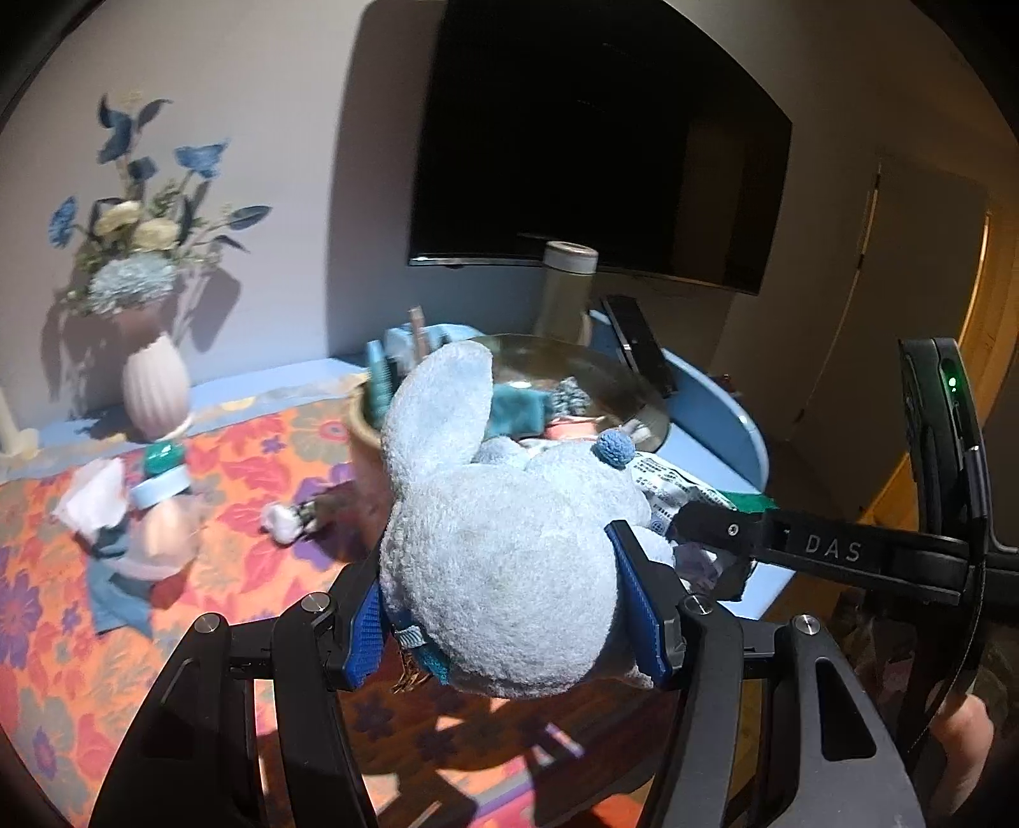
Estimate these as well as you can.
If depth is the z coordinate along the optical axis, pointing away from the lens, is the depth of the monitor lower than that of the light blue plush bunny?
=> no
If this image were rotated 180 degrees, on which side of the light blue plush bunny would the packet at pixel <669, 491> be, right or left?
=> left
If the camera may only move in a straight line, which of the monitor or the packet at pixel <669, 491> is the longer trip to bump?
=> the monitor
